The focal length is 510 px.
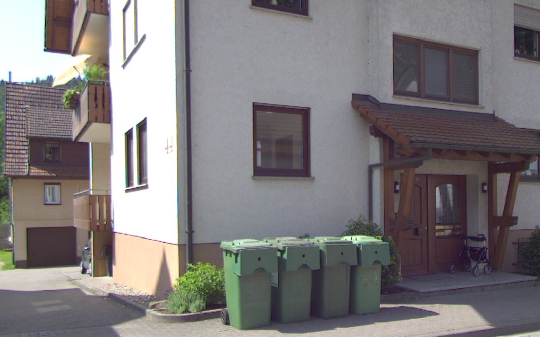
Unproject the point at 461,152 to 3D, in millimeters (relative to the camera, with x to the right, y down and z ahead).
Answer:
(3569, -291, 9311)

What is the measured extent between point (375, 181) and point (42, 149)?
28.0 m

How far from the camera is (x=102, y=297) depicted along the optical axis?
31.1 ft

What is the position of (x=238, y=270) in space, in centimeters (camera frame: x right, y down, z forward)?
(-37, 119, 609)

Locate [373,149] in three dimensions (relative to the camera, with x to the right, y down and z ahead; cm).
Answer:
(198, -34, 963)

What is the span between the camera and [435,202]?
11921mm

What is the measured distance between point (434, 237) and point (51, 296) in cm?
792

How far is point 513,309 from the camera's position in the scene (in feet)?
24.0

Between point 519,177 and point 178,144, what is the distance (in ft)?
27.0

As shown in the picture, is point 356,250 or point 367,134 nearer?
point 356,250

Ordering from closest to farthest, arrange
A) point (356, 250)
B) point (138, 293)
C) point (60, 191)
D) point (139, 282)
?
point (356, 250) < point (138, 293) < point (139, 282) < point (60, 191)

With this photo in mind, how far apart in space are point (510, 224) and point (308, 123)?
5.86 meters

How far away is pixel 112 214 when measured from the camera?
13265 millimetres

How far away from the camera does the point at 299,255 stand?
6.53 metres

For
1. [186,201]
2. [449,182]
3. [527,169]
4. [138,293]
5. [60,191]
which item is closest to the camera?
[186,201]

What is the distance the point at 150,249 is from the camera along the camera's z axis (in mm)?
9523

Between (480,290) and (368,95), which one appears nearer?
(480,290)

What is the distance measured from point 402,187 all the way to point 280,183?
2199mm

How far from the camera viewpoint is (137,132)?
35.9 ft

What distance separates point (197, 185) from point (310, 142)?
2.28 meters

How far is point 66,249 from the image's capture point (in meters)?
32.7

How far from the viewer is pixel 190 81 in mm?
8367

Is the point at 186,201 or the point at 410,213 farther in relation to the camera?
the point at 410,213
